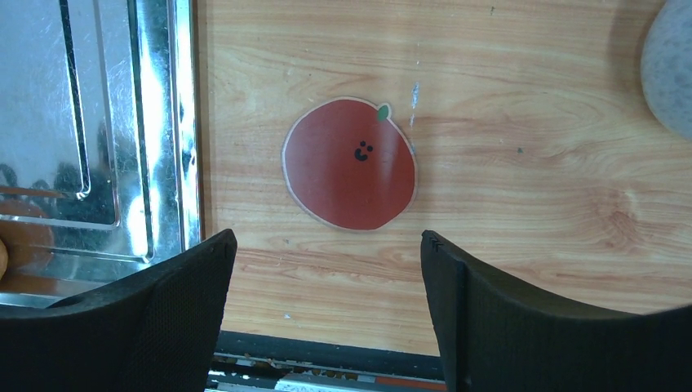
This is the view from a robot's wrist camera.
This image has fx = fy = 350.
<question>Measure the straight-line distance from the speckled white mug located at x=667, y=57 to the red apple coaster located at x=347, y=154. Answer in centimetres.</question>
<answer>16.1cm</answer>
<question>Tell me if the red apple coaster would slide into a 20cm opening without touching the sides. (yes/no)</question>
<answer>Yes</answer>
<question>Estimate the camera's range to the red apple coaster. Answer in centimetres.</question>
<answer>22.1cm</answer>
